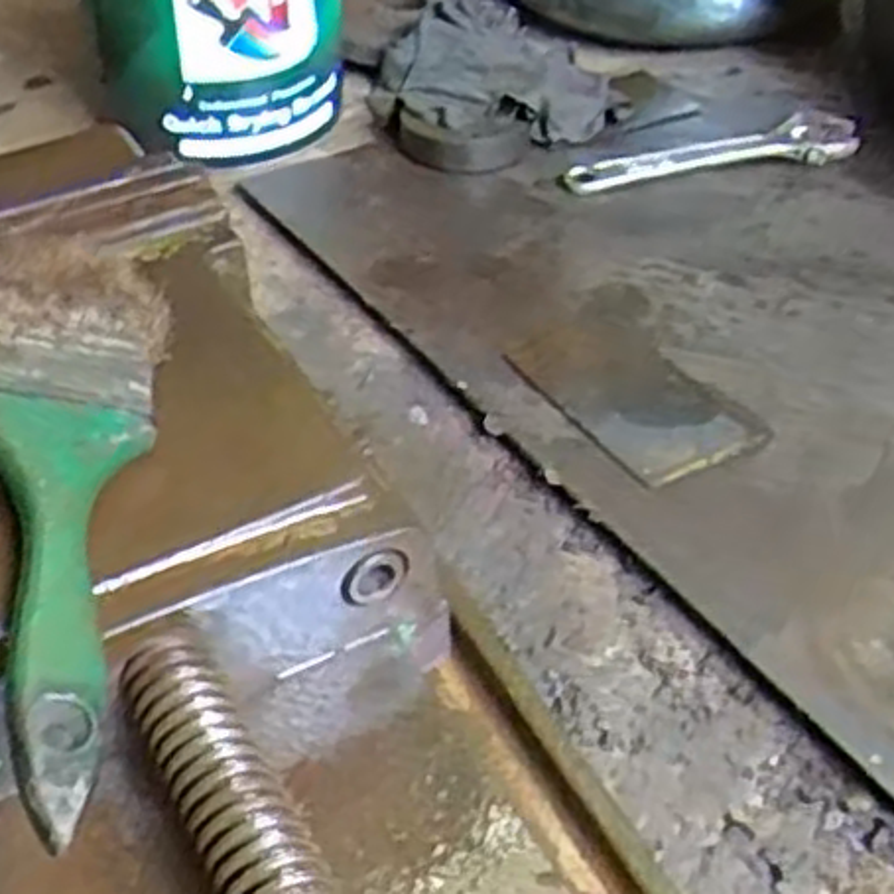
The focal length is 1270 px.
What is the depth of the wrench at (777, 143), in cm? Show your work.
Opposite edges: (561, 174), (860, 136)
True span across the line of sight ≈ 18.4 cm
Span in pixels = √((860 - 561)² + (174 - 136)²) = 301 px
Depth = focal length × true span / span in pixels = 1270 × 18.4 / 301 = 77.6 cm
